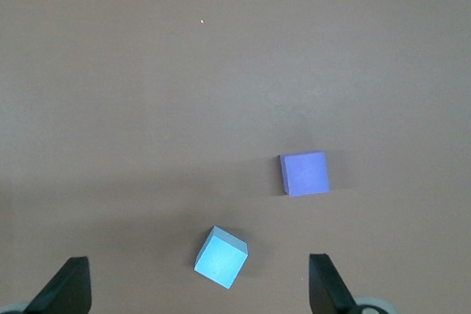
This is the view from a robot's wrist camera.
Is the stray light blue cube at (223, 254) left or right of the robot hand? Reply in plain English.
Answer:
To center on the stray light blue cube at (223, 254), the arm must translate right.
if the hand moves 50 centimeters straight ahead, does it still fall short of the stray light blue cube at (223, 254)
Return a boolean.
Answer:
false
